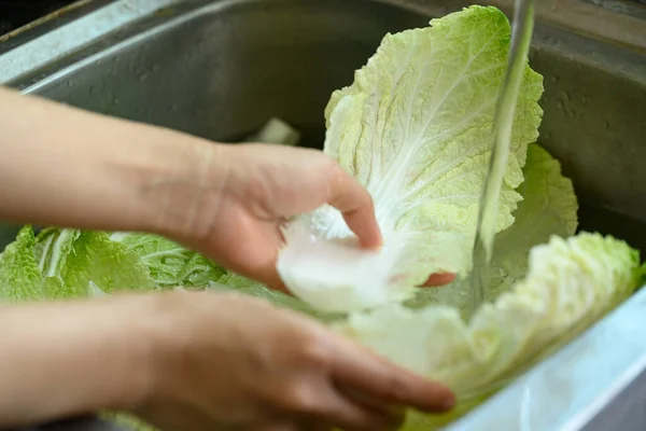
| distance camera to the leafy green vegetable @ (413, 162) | 74.0 cm. |
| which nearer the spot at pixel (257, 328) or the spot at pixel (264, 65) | The spot at pixel (257, 328). |
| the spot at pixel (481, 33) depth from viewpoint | 73.1 cm. |
